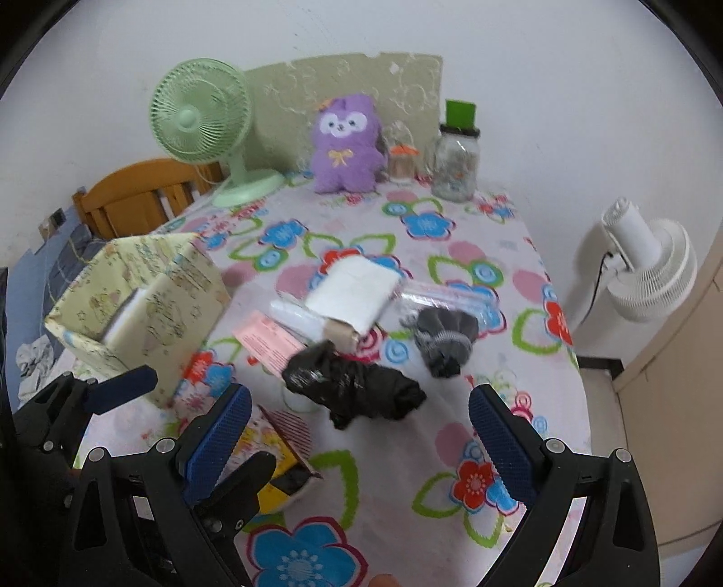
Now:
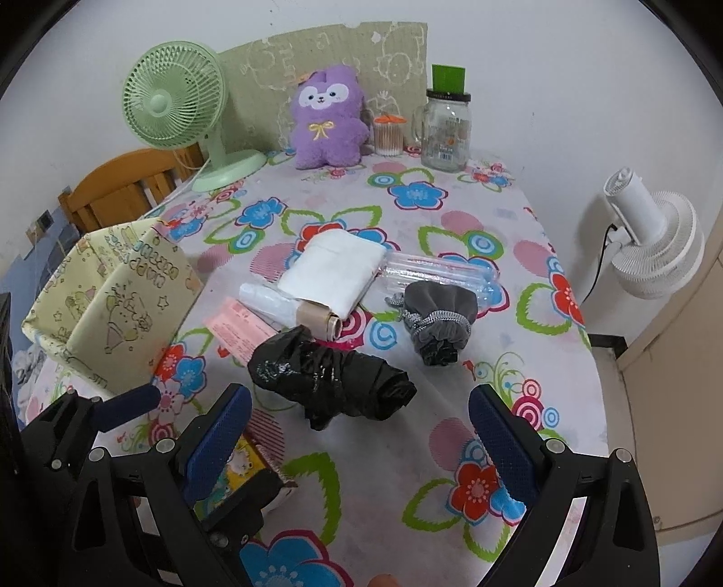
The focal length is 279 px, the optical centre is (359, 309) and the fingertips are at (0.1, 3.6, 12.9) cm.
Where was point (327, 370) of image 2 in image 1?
[351, 379]
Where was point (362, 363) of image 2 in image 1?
[381, 374]
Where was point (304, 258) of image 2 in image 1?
[330, 281]
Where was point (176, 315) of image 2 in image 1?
[206, 325]
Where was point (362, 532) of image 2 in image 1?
[376, 518]
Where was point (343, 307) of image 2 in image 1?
[363, 326]
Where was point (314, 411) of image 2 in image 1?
[337, 413]
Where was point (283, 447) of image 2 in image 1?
[309, 444]
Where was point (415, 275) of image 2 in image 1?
[426, 300]
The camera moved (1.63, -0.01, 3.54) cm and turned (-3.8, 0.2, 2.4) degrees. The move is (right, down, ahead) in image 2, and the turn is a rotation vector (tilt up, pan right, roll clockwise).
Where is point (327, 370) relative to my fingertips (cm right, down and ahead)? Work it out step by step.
Match in image 1: (351, 379)
Lens distortion: small
Corrected for the turn = (351, 379) rotated by (3.8, -0.2, -2.4) degrees = (353, 360)
Shift in x = 353 - 327 = 26 px
Pixels from centre = 353 - 359 = -6 px
Depth = (focal length * move right - pixels from centre * move ahead) / shift = (279 * 1.63 - (-6) * 3.54) / 26 = (454.77 - (-21.24)) / 26 = 476.01 / 26 = 18.3 cm
Right of the camera = (x - centre x) * depth / focal length = (327 - 359) * 18.3 / 279 = -2.1 cm
Down from the camera = (y - centre y) * depth / focal length = (370 - 309) * 18.3 / 279 = 4.0 cm
From the fingertips = (right, down, depth) - fingertips = (-2.1, 4.0, 18.3) - (0.1, 3.6, 12.9) = (-2.2, 0.4, 5.4) cm
Between the fingers? no
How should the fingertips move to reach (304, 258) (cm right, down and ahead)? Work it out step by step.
Match in image 1: (330, 281)
Lens distortion: small
Corrected for the turn = (330, 281) rotated by (3.8, -0.2, -2.4) degrees = (327, 263)
Shift in x = 327 - 304 = 23 px
Pixels from centre = 327 - 359 = -32 px
Depth = (focal length * move right - pixels from centre * move ahead) / shift = (279 * 1.63 - (-32) * 3.54) / 23 = (454.77 - (-113.28)) / 23 = 568.05 / 23 = 24.7 cm
Right of the camera = (x - centre x) * depth / focal length = (304 - 359) * 24.7 / 279 = -4.9 cm
Down from the camera = (y - centre y) * depth / focal length = (258 - 309) * 24.7 / 279 = -4.5 cm
From the fingertips = (right, down, depth) - fingertips = (-4.9, -4.5, 24.7) - (0.1, 3.6, 12.9) = (-5.0, -8.1, 11.8) cm
Between the fingers? no
